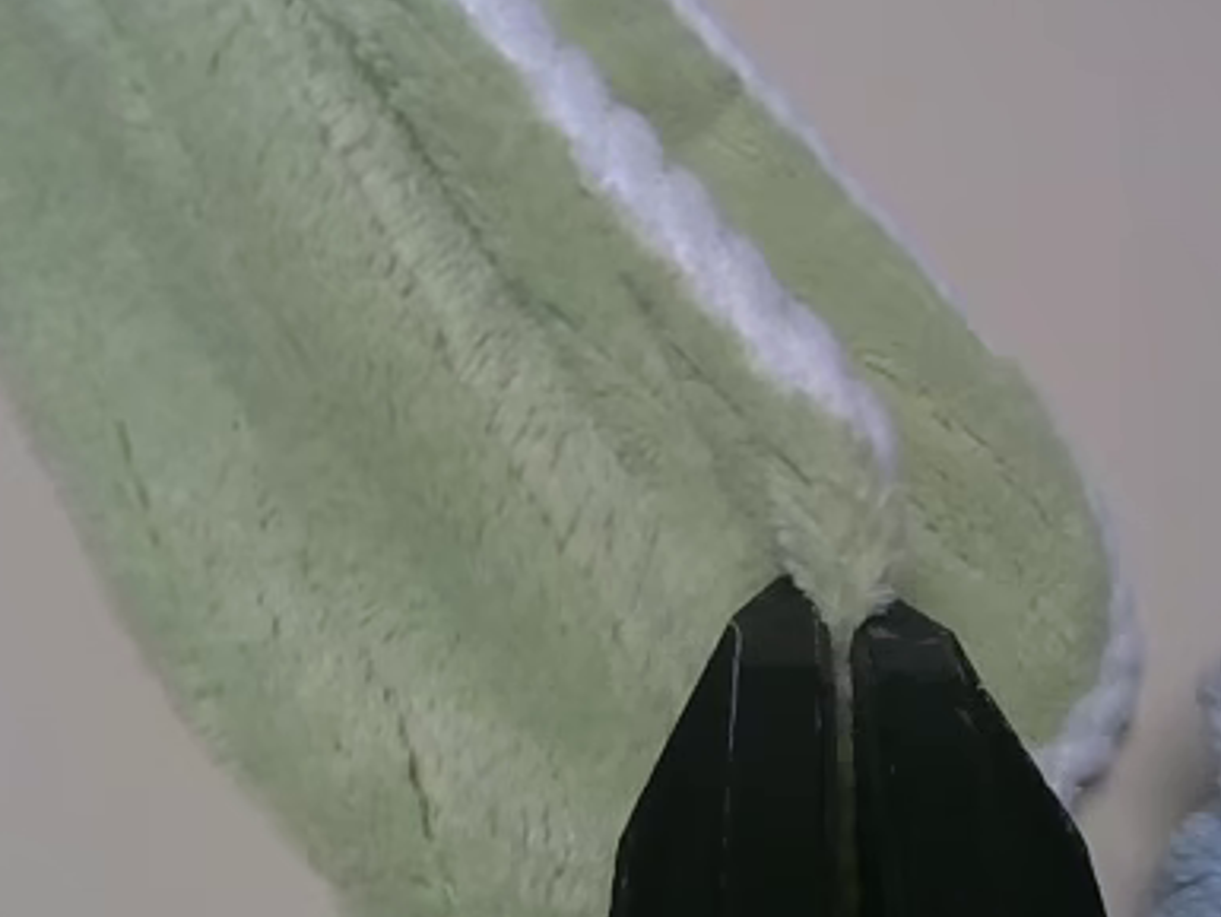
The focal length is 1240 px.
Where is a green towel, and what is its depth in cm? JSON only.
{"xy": [442, 334], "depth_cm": 15.9}
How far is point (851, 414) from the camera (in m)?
0.149
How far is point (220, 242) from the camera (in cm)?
16.3
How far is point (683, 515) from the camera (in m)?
0.151
